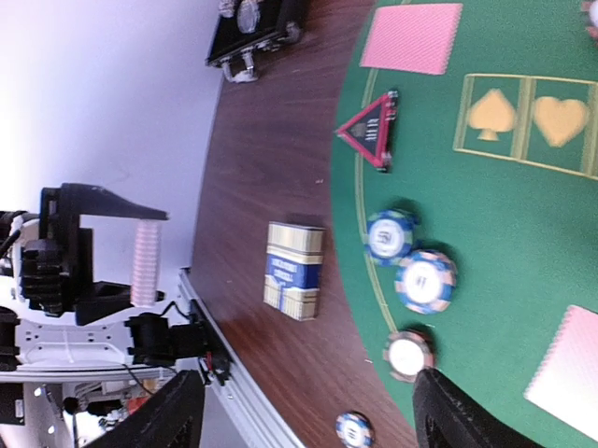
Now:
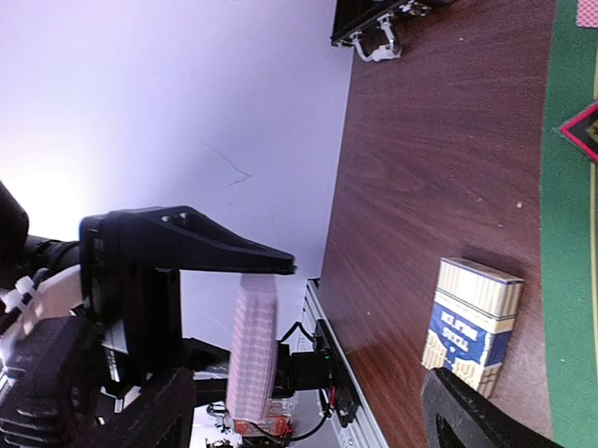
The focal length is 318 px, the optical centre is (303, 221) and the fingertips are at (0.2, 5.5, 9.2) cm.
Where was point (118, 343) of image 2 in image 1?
[64, 267]
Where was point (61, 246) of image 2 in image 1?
[11, 215]
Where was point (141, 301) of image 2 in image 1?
[75, 240]
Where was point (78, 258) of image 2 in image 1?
[37, 214]
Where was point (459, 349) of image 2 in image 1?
[287, 282]
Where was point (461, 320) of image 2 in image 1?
[285, 261]
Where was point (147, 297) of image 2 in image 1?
[77, 239]
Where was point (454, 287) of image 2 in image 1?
[278, 239]
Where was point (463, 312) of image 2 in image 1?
[286, 255]
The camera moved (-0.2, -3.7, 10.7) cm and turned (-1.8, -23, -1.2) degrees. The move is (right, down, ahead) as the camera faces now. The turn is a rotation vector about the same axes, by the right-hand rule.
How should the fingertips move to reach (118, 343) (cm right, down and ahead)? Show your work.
Match in image 1: (64, 267)
Lens distortion: too large to triangulate
Estimated depth ~ 12.8 cm
Right of the camera ~ -9.0 cm
Down from the camera ~ 5.9 cm
From the fingertips = (right, down, depth) - fingertips = (-9.0, 5.9, 12.8) - (0.2, 5.5, 9.2) = (-9.2, 0.4, 3.6) cm
Between the fingers? no
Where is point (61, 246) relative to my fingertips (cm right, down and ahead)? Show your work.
Match in image 1: (11, 215)
Lens distortion: too large to triangulate
Estimated depth ~ 15.3 cm
Right of the camera ~ -14.7 cm
Down from the camera ~ 1.5 cm
From the fingertips = (right, down, depth) - fingertips = (-14.7, 1.5, 15.3) - (0.2, 5.5, 9.2) = (-14.9, -4.0, 6.1) cm
Between the fingers? no
